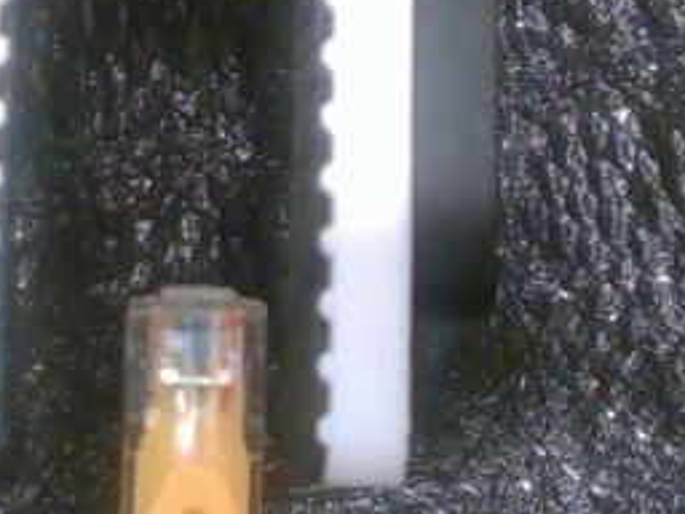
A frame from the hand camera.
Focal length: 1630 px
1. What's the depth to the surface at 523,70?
~44 cm.
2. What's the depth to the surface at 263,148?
~43 cm.
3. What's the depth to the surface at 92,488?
~41 cm.
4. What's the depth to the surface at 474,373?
~42 cm.
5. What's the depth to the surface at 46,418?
~41 cm.
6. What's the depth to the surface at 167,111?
~43 cm.
